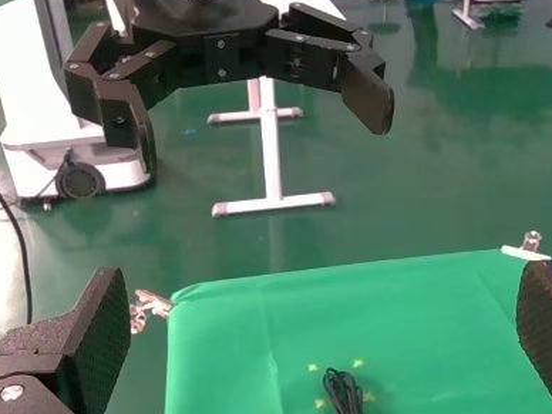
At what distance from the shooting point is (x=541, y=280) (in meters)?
0.137

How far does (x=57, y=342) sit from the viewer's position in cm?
11.4

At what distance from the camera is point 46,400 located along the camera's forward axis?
9.6cm

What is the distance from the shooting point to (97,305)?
0.126 m
